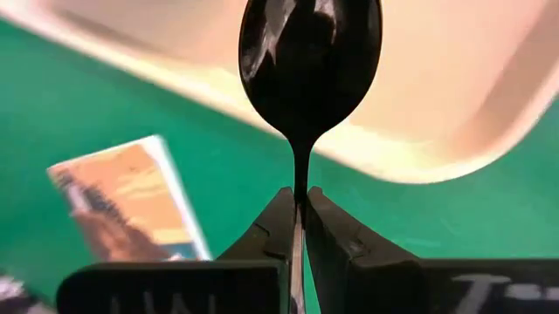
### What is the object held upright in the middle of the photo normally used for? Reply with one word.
Eating

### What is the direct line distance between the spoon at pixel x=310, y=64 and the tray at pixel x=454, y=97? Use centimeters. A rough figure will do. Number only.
15

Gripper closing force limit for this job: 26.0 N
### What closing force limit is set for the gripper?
The gripper's closing force limit is 26.0 N.

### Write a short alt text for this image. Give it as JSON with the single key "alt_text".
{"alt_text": "A dark, shiny spoon held in a black gripper above a green surface, with a pale tray and a small printed picture behind it"}

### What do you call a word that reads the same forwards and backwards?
A palindrome

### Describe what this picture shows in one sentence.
A black gripper holds a dark, glossy spoon by its handle over a green surface, with a blurry pale tray and a small printed picture in the background.

